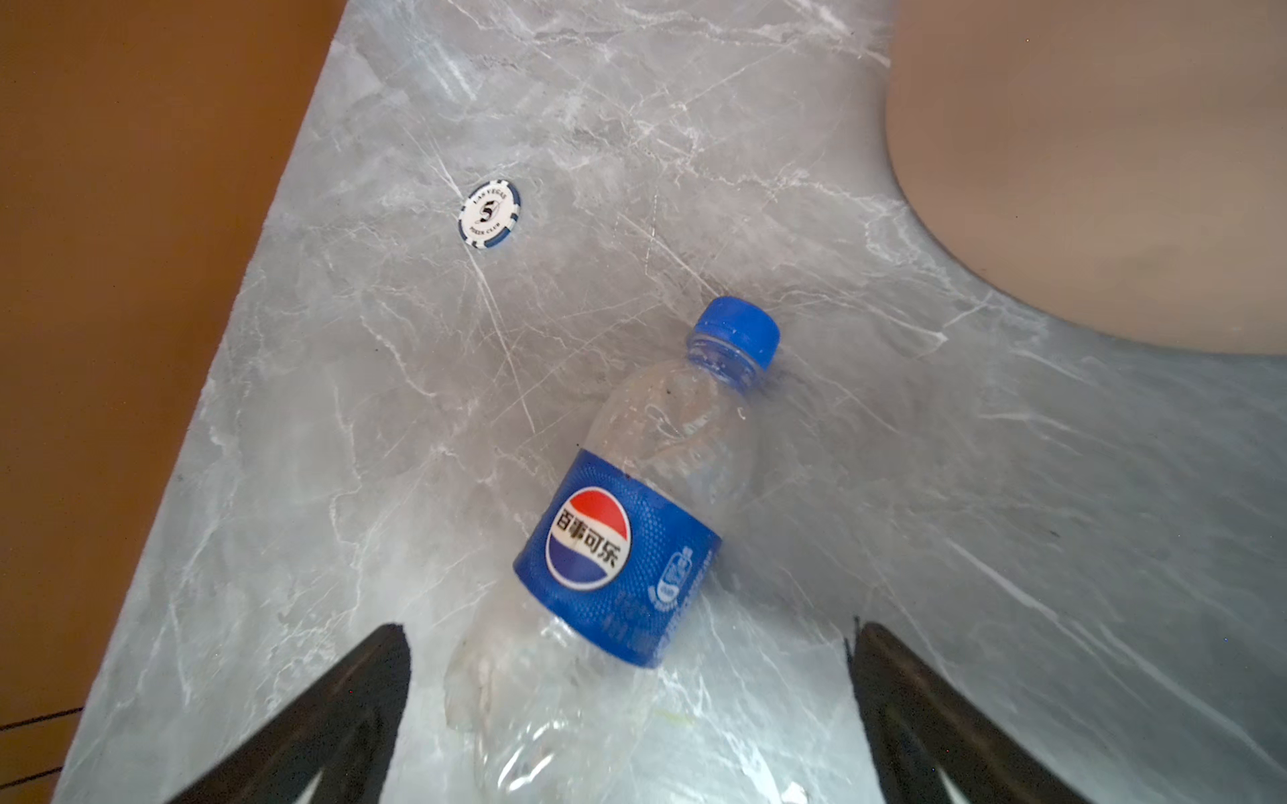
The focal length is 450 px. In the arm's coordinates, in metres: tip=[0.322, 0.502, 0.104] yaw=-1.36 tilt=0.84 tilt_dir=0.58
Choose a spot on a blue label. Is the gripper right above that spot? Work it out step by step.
Blue label: pixel (614, 559)
Going straight down, the gripper lands at: (676, 617)
Gap right in the image ≈ -0.013 m
Gap up in the image ≈ 0.015 m
Image right, in the arm's axes = (cos(yaw), sin(yaw)) = (cos(-1.36), sin(-1.36)) = (0.209, -0.978)
Image up, in the arm's axes = (-sin(yaw), cos(yaw)) = (0.978, 0.209)
Move = gap right · image right + gap up · image up = -0.013 · (0.209, -0.978) + 0.015 · (0.978, 0.209) = (0.012, 0.016) m
Target = tip + move = (0.322, 0.502) + (0.012, 0.016) = (0.334, 0.518) m
Distance to move = √(0.012² + 0.016²) = 0.02000 m
Lined up (within 0.02 m)? 0.02000 ≥ 0.02, so no
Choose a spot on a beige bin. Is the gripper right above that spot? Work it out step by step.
Beige bin: pixel (1088, 126)
Going straight down, the gripper lands at: (676, 617)
Gap right in the image ≈ 0.105 m
Gap up in the image ≈ 0.099 m
Image right, in the arm's axes = (cos(yaw), sin(yaw)) = (cos(-1.36), sin(-1.36)) = (0.209, -0.978)
Image up, in the arm's axes = (-sin(yaw), cos(yaw)) = (0.978, 0.209)
Move = gap right · image right + gap up · image up = 0.105 · (0.209, -0.978) + 0.099 · (0.978, 0.209) = (0.119, -0.082) m
Target = tip + move = (0.322, 0.502) + (0.119, -0.082) = (0.441, 0.420) m
Distance to move = √(0.119² + (-0.082)²) = 0.145 m
Lined up (within 0.02 m)? 0.145 ≥ 0.02, so no
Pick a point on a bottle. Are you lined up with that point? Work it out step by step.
Bottle: pixel (663, 423)
Going straight down, the gripper lands at: (676, 617)
Gap right in the image ≈ 0.000 m
Gap up in the image ≈ 0.053 m
Image right, in the arm's axes = (cos(yaw), sin(yaw)) = (cos(-1.36), sin(-1.36)) = (0.209, -0.978)
Image up, in the arm's axes = (-sin(yaw), cos(yaw)) = (0.978, 0.209)
Move = gap right · image right + gap up · image up = 0.000 · (0.209, -0.978) + 0.053 · (0.978, 0.209) = (0.052, 0.011) m
Target = tip + move = (0.322, 0.502) + (0.052, 0.011) = (0.374, 0.513) m
Distance to move = √(0.052² + 0.011²) = 0.053 m
Lined up (within 0.02 m)? 0.053 ≥ 0.02, so no
